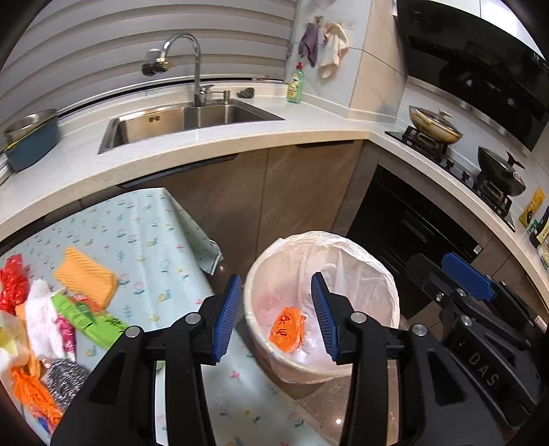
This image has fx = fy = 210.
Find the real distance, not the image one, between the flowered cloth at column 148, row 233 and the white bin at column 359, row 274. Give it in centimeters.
~38.3 centimetres

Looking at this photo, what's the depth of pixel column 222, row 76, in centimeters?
~84.8 centimetres

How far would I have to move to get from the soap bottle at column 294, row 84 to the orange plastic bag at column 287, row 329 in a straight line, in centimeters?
~101.1 centimetres

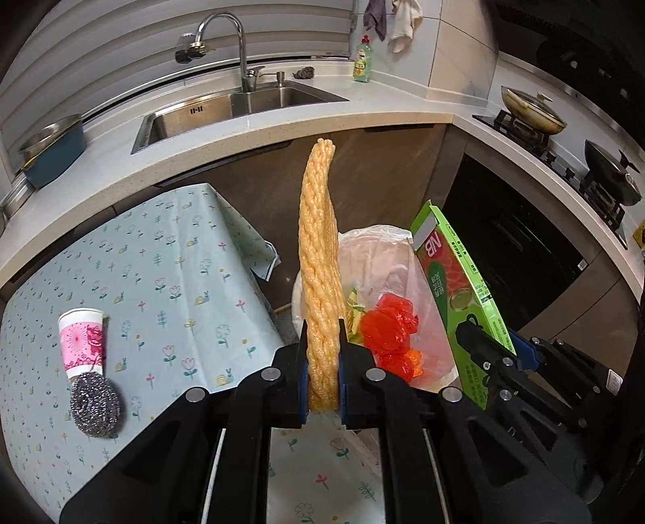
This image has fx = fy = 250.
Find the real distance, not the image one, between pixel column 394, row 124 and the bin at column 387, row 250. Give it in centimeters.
~42.6 centimetres

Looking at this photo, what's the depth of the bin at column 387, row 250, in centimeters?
~38.4 centimetres

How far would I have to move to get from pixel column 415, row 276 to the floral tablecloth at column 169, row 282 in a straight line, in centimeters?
~36.8 centimetres

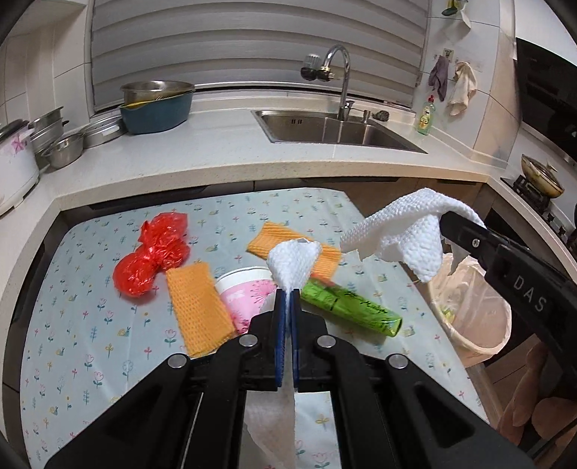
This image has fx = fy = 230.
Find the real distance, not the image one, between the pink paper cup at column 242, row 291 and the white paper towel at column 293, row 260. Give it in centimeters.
~13.0 centimetres

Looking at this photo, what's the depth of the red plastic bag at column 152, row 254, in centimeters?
~28.9 centimetres

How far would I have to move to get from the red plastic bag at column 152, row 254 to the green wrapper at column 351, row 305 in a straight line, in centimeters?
~27.6 centimetres

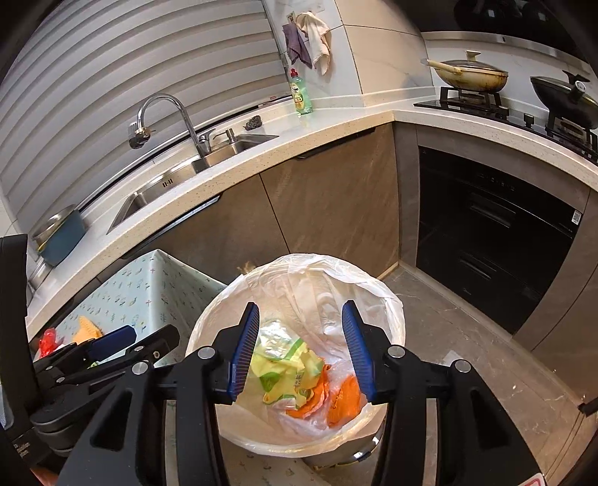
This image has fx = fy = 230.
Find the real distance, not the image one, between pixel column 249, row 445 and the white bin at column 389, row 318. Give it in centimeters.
~18.3 centimetres

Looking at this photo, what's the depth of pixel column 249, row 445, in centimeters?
~14.6 centimetres

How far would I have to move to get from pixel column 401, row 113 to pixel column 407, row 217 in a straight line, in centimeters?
~43.4 centimetres

